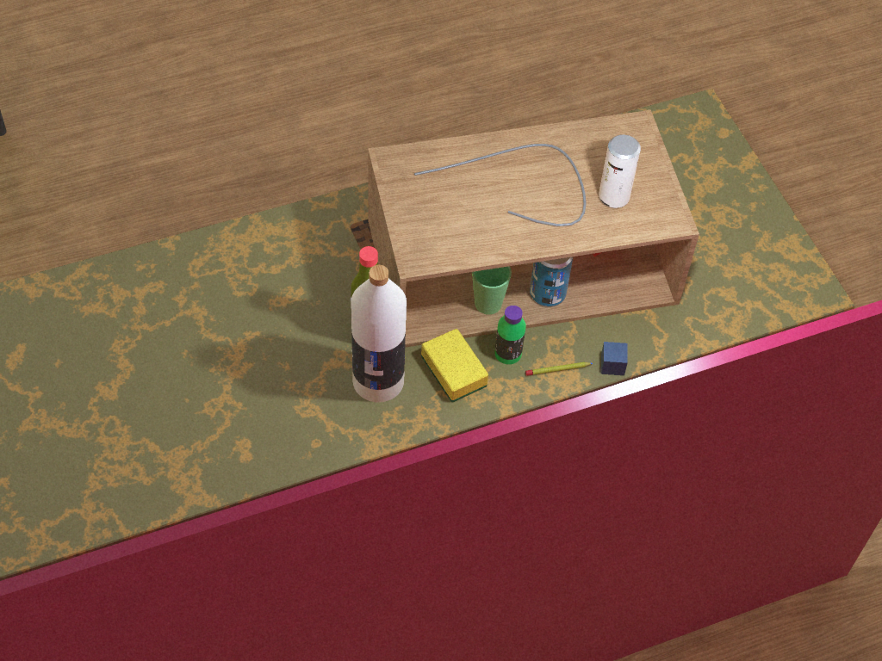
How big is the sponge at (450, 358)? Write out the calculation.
Physical span: about 11.7 cm
Opposite edges: (436, 337), (473, 393)
Span in pixels = sqrt((473 - 436)^2 + (393 - 337)^2) = 67 px
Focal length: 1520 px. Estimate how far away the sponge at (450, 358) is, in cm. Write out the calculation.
Depth = focal length * physical span / span in pixels = 1520 * 11.7 / 67 = 265.4 cm
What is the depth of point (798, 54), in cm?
393.0
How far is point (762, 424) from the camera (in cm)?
232.1
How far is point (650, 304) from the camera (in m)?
2.699
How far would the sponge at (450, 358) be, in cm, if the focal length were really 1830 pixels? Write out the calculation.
Depth = focal length * physical span / span in pixels = 1830 * 11.7 / 67 = 319.6 cm
